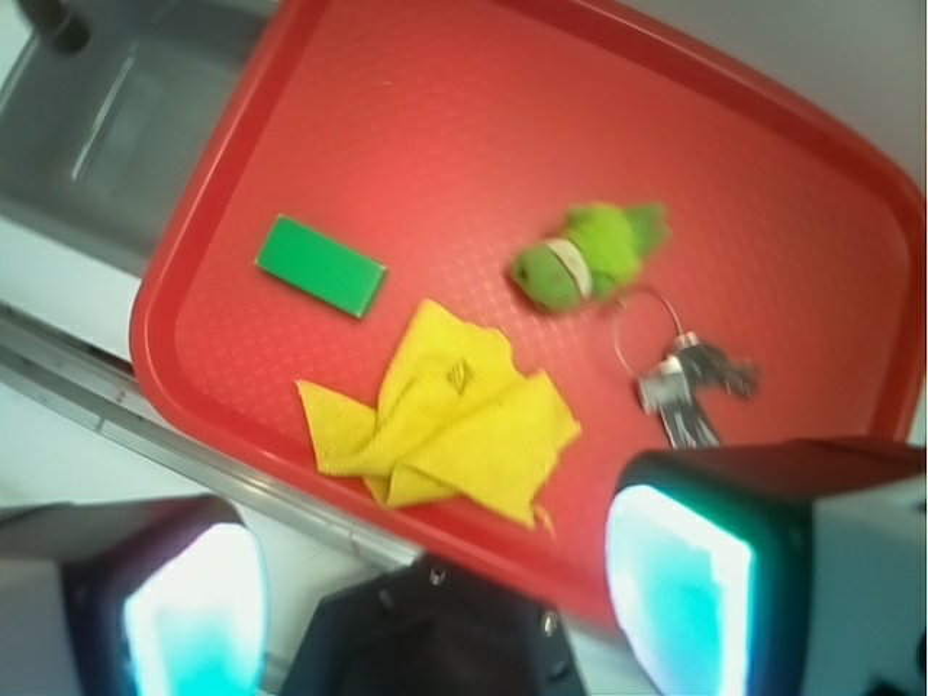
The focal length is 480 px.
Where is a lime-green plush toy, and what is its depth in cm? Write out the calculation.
Location: (598, 254)
Edge pixels: (534, 302), (649, 205)
Apparent span = sqrt((649 - 534)^2 + (302 - 205)^2) = 150 px
Physical span: about 7.2 cm
Distance from the camera = focal length * physical span / apparent span = 480 * 7.2 / 150 = 23.0 cm
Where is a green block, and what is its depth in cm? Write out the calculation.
Location: (297, 254)
Edge pixels: (266, 239), (376, 294)
Apparent span = sqrt((376 - 266)^2 + (294 - 239)^2) = 123 px
Physical span: about 6.2 cm
Distance from the camera = focal length * physical span / apparent span = 480 * 6.2 / 123 = 24.2 cm
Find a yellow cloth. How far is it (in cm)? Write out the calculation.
Location: (466, 427)
Edge pixels: (390, 506), (477, 326)
Apparent span = sqrt((477 - 390)^2 + (506 - 326)^2) = 200 px
Physical span: about 9.6 cm
Distance from the camera = focal length * physical span / apparent span = 480 * 9.6 / 200 = 23.0 cm
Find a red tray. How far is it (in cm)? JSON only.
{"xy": [429, 131], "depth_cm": 25.4}
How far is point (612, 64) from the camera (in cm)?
25.6
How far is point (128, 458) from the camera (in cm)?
24.7
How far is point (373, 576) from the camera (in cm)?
24.4
